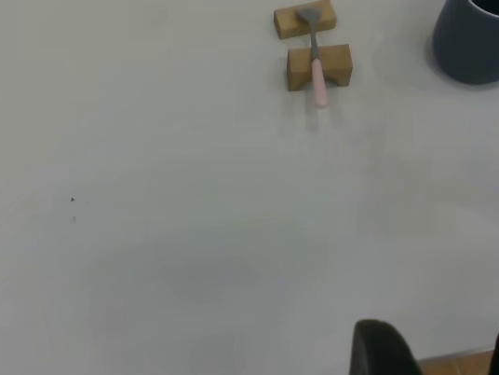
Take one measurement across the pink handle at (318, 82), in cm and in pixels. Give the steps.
Physical span ≈ 4.7 cm
Endpoints: (315, 60), (322, 106)
Apparent span = √((322 - 315)² + (106 - 60)²) = 47 px
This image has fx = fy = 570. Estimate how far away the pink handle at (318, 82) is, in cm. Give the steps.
Depth = focal length · physical span / apparent span = 570 · 4.7 / 47 = 57.0 cm
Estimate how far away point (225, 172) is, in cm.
54.7
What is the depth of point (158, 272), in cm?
50.5
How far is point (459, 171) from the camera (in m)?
0.529
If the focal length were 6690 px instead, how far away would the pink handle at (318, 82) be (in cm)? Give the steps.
Depth = focal length · physical span / apparent span = 6690 · 4.7 / 47 = 669.0 cm
